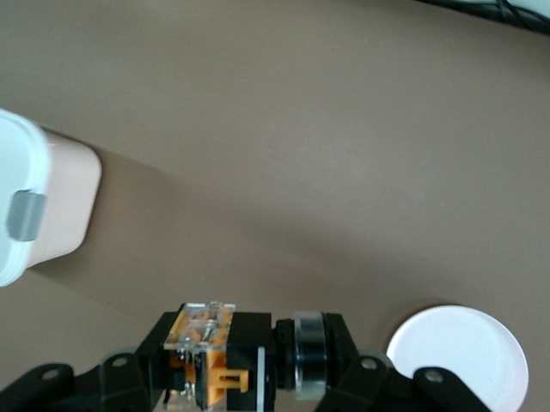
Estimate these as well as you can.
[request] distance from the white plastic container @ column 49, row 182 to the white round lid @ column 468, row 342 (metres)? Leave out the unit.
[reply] 0.622
